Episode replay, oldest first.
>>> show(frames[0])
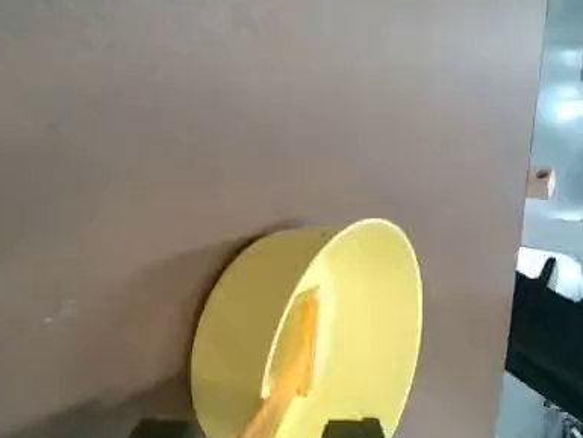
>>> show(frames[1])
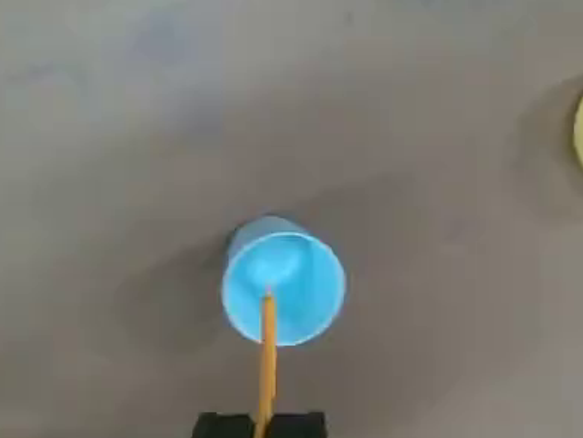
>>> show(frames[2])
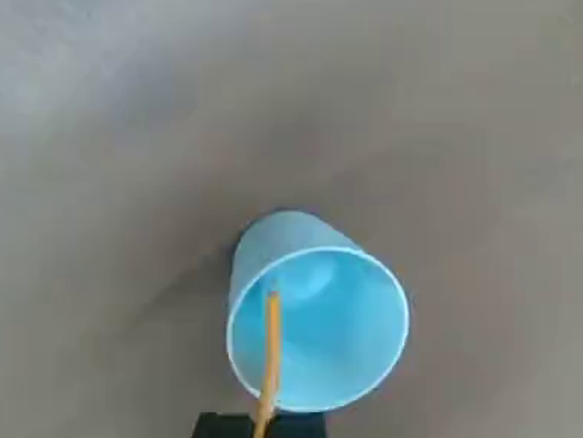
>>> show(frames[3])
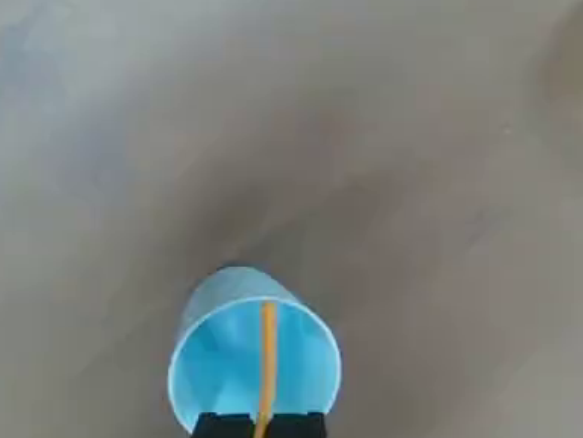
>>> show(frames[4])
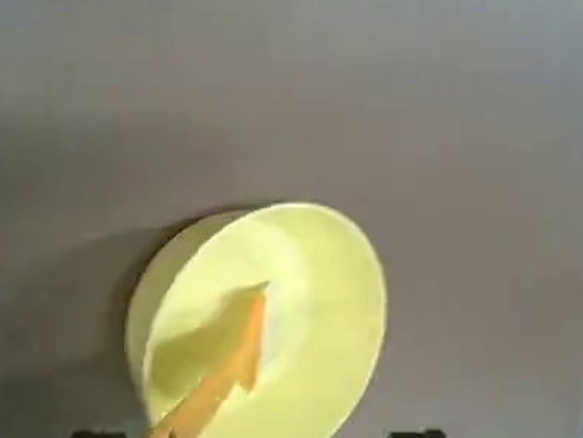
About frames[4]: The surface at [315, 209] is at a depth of 23.6 cm.
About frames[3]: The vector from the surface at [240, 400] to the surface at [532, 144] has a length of 22.0 cm.
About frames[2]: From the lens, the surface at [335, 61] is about 29.1 cm away.
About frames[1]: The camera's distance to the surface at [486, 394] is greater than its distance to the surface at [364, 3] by 10.1 cm.
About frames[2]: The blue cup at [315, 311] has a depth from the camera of 30.6 cm.
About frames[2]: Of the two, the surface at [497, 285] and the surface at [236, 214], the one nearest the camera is the surface at [236, 214].
